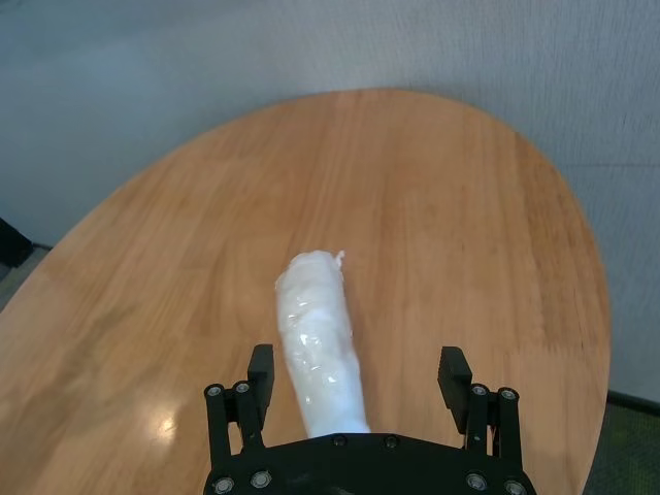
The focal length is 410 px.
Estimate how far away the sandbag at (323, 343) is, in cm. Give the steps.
Actual size ≈ 4.4 cm
Edge pixels: (284, 350), (353, 339)
Size in the image = √((353 − 284)² + (350 − 339)²) = 70 px
Depth = focal length × actual size / size in the image = 410 × 4.4 / 70 = 25.8 cm
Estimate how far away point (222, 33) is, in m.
0.526
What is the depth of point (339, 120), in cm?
47.5
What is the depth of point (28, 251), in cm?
207.8
